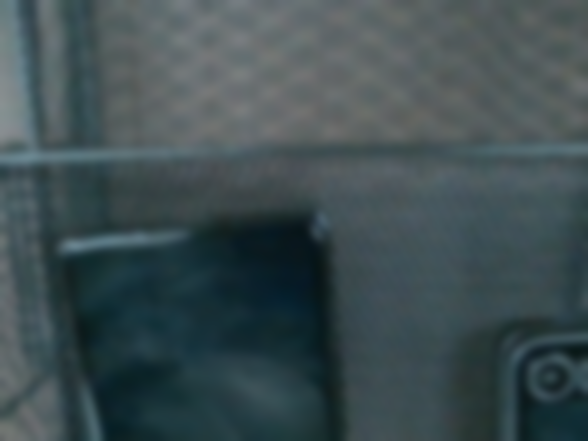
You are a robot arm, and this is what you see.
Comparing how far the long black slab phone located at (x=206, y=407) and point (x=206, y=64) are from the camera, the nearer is the long black slab phone located at (x=206, y=407).
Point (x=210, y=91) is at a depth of 10.9 in.
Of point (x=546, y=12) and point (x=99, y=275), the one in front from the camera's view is point (x=99, y=275).
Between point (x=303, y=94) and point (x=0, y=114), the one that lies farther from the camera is point (x=303, y=94).
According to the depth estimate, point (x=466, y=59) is 10.9 in from the camera.
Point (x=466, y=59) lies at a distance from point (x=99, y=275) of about 7.9 in.
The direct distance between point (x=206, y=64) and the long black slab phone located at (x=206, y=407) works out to 6.7 in.
